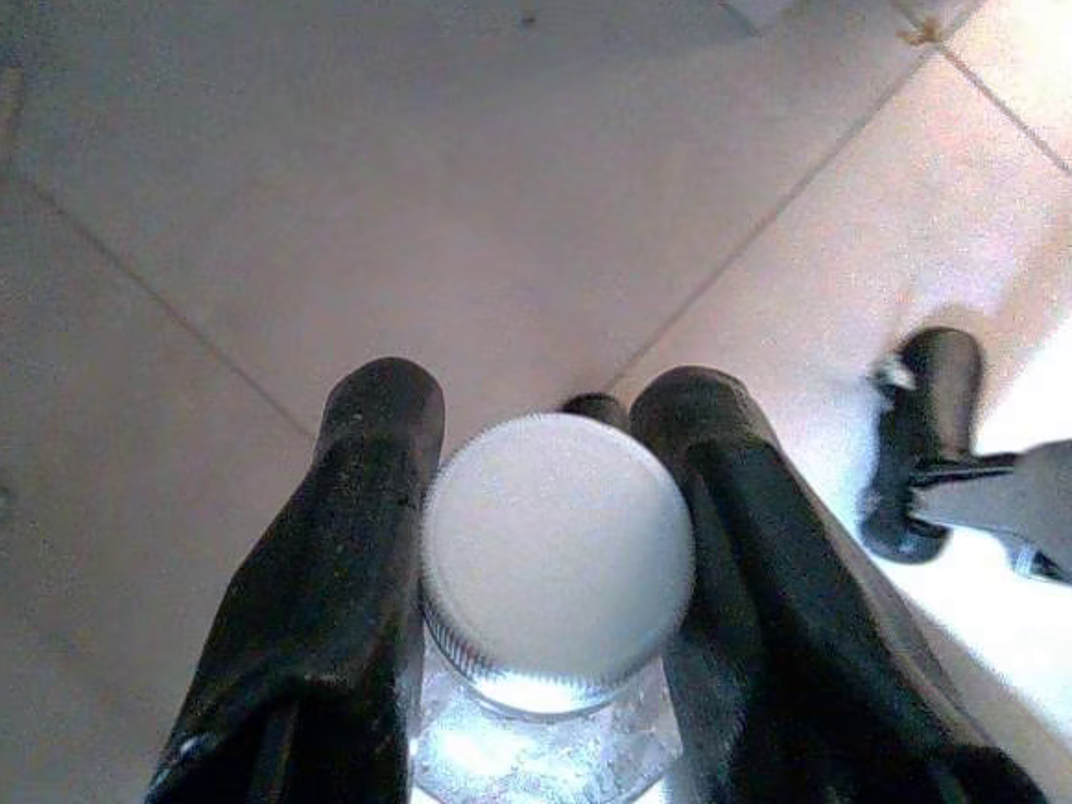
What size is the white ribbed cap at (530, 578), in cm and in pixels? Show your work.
Physical span ≈ 2.8 cm
Opposite edges: (450, 659), (652, 457)
Span in the image = √((652 - 450)² + (659 - 457)²) = 286 px
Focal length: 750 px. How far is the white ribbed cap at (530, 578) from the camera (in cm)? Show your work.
Distance from the camera = focal length · physical span / span in the image = 750 · 2.8 / 286 = 7.3 cm
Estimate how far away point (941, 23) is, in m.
0.577
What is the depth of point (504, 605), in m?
0.071
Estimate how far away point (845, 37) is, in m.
0.582
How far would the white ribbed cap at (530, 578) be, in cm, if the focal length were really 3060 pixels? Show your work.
Distance from the camera = focal length · physical span / span in the image = 3060 · 2.8 / 286 = 30.0 cm
